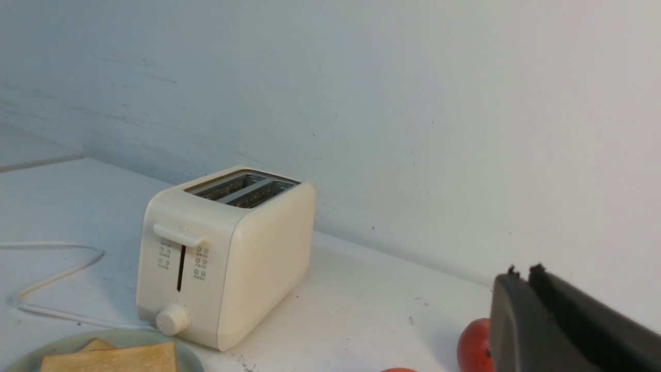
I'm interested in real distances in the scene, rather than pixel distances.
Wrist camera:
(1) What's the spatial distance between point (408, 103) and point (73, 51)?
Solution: roughly 81.8 centimetres
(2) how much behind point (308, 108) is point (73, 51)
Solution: roughly 20.8 centimetres
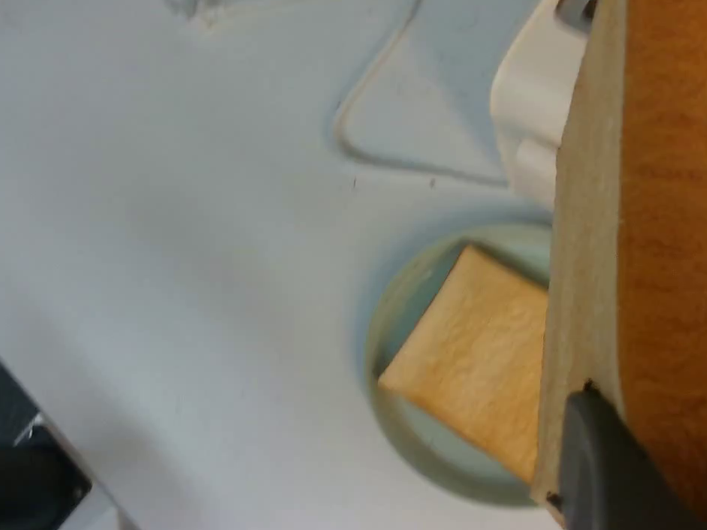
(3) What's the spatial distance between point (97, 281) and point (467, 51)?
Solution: roughly 36.7 centimetres
